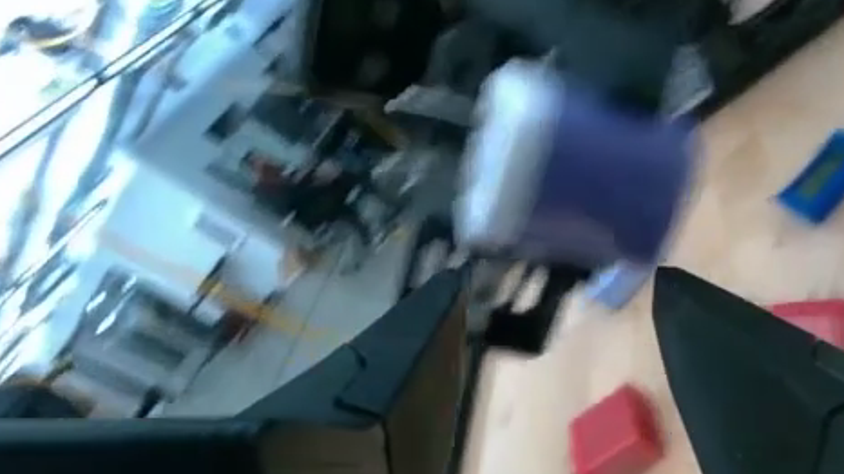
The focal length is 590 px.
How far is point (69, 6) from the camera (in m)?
3.669
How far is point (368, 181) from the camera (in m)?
5.035
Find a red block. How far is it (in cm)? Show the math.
Location: (616, 447)
Edge pixels: (573, 469), (652, 416)
Size in the image = sqrt((652 - 573)^2 + (469 - 416)^2) = 95 px
Physical size ≈ 6.2 cm
Distance = focal length * physical size / size in the image = 590 * 6.2 / 95 = 38.5 cm
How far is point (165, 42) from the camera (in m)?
4.397
